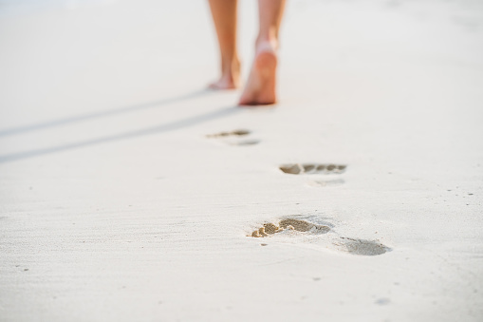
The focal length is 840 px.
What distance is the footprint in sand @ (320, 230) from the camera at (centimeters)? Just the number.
141.8

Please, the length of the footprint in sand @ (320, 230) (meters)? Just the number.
0.230

